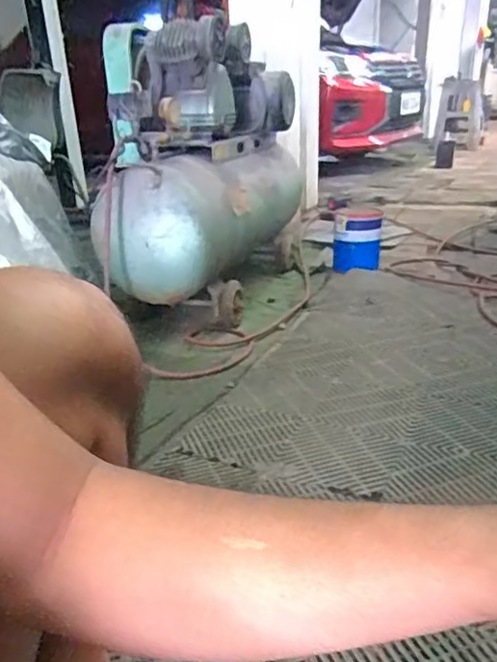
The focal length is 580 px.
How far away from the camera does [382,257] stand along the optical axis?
220.4 centimetres

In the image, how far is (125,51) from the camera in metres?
1.450

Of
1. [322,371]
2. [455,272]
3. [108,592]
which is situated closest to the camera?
[108,592]

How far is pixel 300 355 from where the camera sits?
144.3 cm

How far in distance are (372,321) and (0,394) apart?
1.459 m

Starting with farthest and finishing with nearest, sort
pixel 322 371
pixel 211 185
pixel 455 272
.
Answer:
pixel 455 272, pixel 211 185, pixel 322 371

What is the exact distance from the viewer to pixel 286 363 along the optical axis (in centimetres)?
141.1

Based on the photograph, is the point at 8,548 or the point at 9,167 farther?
the point at 9,167

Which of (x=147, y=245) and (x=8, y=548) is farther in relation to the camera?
(x=147, y=245)

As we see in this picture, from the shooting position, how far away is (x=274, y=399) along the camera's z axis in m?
1.239

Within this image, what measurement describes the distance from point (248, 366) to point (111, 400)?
3.386 ft

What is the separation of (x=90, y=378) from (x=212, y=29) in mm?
1272

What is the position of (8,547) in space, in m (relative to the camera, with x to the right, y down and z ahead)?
(-0.108, 0.097, 0.246)

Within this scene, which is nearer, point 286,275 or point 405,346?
point 405,346

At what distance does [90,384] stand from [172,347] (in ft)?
3.697

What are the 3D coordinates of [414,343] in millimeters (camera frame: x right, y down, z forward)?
(420, 34, 1474)

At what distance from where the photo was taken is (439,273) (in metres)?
1.973

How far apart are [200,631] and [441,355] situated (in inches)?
49.72

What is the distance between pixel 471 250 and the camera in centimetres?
222.1

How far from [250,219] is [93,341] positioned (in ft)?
5.132

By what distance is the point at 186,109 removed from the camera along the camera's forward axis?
1531 mm

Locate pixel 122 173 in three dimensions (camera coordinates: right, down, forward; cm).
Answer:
(-29.0, -35.6, 138.1)

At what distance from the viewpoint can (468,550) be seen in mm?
207
